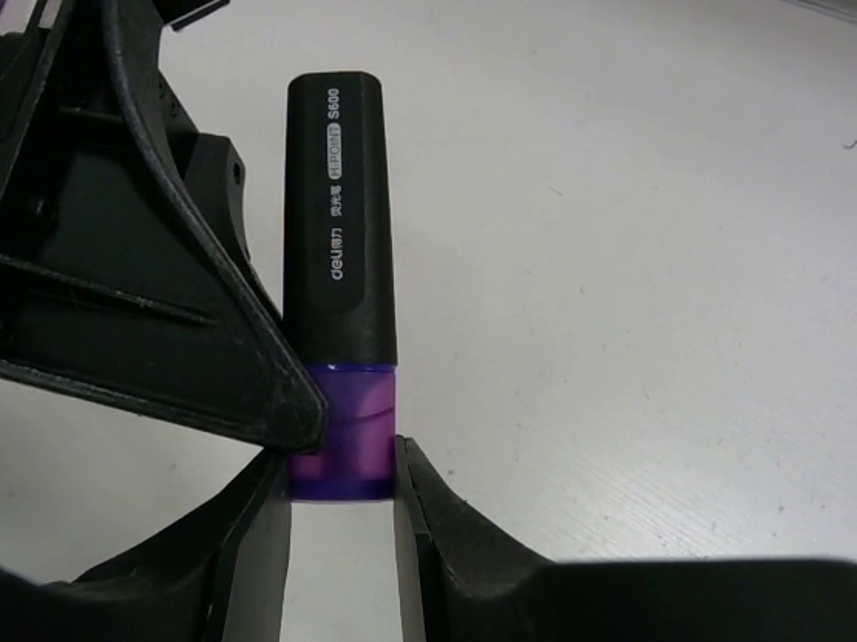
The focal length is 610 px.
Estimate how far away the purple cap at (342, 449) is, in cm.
14.1
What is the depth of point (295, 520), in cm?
34.2
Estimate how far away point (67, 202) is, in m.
0.143
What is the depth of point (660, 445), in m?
0.339
